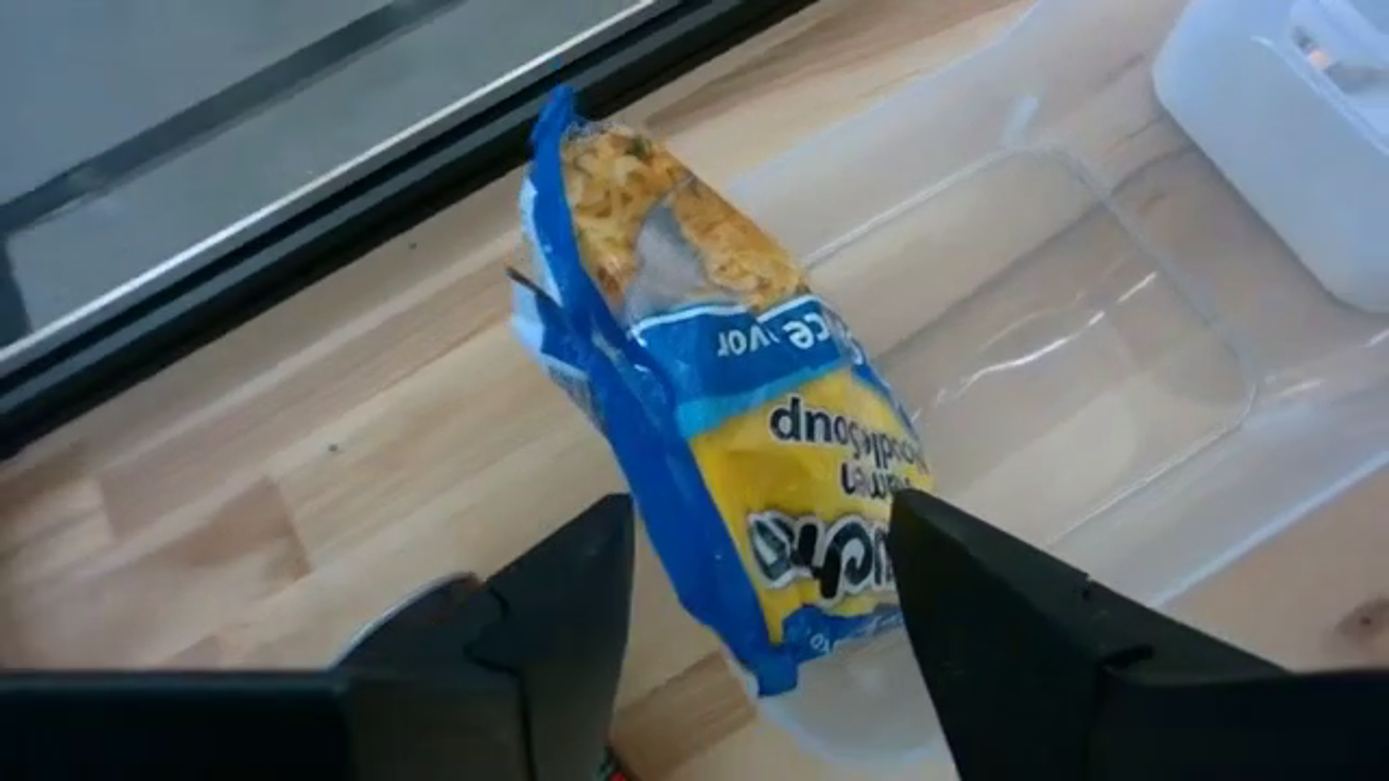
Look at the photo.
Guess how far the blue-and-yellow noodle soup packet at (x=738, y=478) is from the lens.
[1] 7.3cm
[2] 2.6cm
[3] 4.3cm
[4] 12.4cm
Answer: [4] 12.4cm
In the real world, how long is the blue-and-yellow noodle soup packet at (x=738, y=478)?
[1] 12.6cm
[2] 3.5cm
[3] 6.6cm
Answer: [1] 12.6cm
